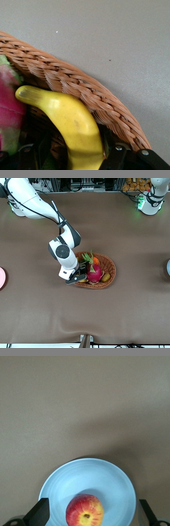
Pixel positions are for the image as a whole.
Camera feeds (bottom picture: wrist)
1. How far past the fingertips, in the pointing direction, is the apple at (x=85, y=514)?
104 mm
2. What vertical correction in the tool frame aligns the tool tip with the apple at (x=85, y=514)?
62 mm down
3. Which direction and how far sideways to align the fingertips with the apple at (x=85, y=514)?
24 mm to the left
